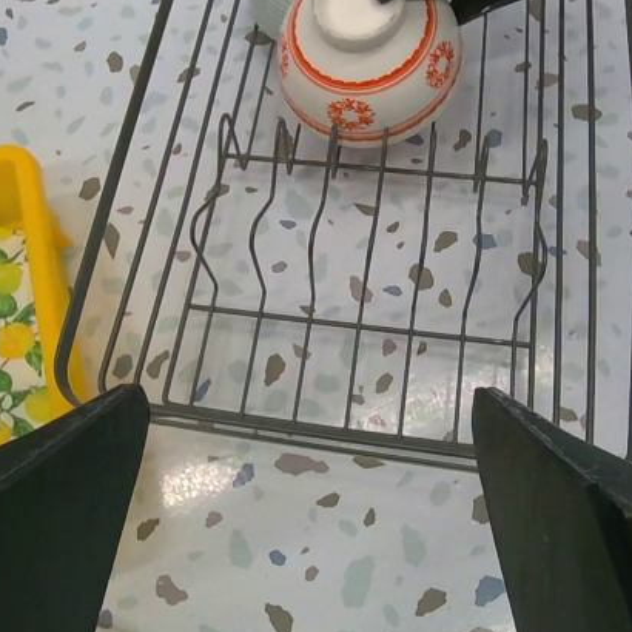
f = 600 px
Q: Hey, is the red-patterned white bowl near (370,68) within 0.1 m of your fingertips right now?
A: no
